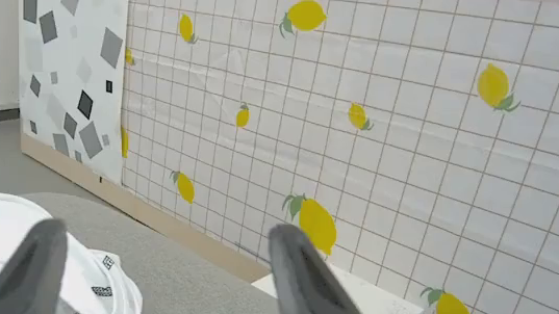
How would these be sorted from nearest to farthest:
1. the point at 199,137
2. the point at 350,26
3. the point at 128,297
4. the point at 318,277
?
the point at 318,277
the point at 128,297
the point at 350,26
the point at 199,137

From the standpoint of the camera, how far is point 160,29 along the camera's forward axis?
1.140 metres

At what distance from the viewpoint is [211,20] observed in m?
1.053

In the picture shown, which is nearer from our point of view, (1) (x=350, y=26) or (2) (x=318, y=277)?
(2) (x=318, y=277)

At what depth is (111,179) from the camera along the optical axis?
1345 millimetres

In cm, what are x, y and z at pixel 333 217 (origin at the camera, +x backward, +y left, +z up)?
(-97.1, -9.4, -11.1)

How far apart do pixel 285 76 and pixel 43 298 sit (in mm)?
909

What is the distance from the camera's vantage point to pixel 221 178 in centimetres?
111.2

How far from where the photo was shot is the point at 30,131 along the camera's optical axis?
61.20 inches

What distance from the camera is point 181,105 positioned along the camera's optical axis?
1.142 m

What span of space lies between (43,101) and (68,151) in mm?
182

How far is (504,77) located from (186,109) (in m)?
0.607

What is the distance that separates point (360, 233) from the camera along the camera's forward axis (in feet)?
3.110

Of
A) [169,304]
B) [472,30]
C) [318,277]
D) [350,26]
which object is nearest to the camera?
[318,277]

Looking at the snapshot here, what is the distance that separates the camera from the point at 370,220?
935 millimetres

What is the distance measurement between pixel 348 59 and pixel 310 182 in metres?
0.227

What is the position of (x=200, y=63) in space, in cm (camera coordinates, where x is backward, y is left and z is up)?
(-109.3, 16.6, 19.8)

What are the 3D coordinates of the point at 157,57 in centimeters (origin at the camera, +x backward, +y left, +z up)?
(-115.9, 27.4, 22.9)

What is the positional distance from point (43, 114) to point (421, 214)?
1.138m

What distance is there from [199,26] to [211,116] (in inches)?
7.43

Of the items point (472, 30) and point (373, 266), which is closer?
point (472, 30)

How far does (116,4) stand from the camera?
1203 millimetres
